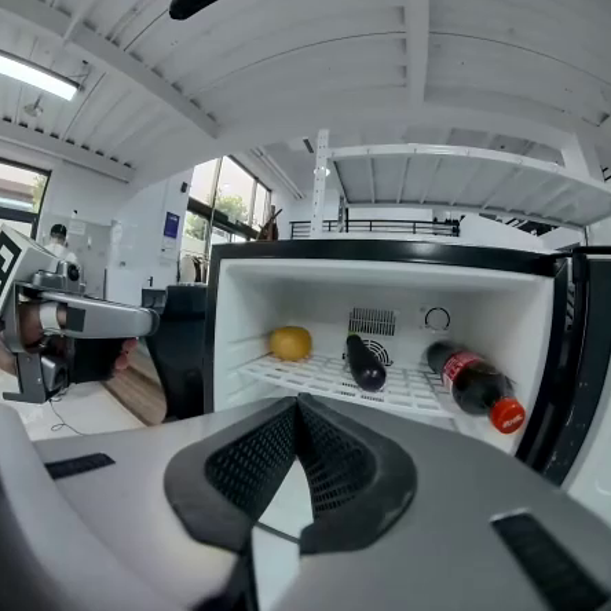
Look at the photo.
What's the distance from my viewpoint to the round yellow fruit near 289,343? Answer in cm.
32.9
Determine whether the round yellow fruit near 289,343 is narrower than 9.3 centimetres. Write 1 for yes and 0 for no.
1
